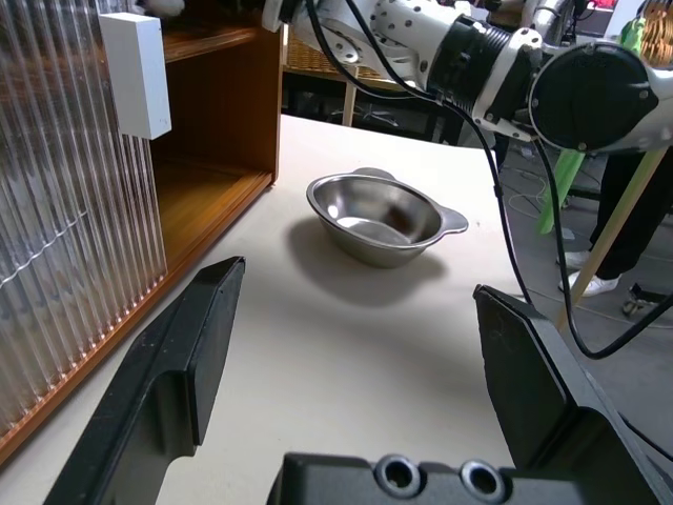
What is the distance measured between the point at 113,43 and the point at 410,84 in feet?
0.694

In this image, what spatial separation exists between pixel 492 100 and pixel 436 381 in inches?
7.80

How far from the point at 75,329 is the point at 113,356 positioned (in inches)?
1.81

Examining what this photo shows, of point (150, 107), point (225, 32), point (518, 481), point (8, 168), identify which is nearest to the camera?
point (518, 481)

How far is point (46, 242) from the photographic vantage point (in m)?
0.190

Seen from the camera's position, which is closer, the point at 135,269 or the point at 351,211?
the point at 135,269

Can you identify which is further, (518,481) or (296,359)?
(296,359)

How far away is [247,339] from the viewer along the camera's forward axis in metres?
0.294

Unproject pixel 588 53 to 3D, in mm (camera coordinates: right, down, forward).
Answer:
(147, -117, 238)

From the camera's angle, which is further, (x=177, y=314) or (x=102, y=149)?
(x=102, y=149)

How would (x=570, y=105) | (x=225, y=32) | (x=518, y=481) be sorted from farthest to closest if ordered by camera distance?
(x=225, y=32), (x=570, y=105), (x=518, y=481)

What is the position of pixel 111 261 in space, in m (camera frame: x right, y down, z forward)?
(-0.130, 0.004, 0.239)

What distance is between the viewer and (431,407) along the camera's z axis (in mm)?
264

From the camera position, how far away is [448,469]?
0.061 m

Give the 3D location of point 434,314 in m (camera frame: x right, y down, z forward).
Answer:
(0.080, 0.049, 0.338)

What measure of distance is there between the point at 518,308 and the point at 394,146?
602 millimetres

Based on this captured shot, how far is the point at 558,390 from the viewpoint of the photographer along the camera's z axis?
0.236ft

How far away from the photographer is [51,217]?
188 mm

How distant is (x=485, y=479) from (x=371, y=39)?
296 millimetres

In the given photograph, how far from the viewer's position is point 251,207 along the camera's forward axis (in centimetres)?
44.6

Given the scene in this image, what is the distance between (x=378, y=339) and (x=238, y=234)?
17.7 cm

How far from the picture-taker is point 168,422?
70 mm

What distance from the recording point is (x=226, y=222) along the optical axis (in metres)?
0.380
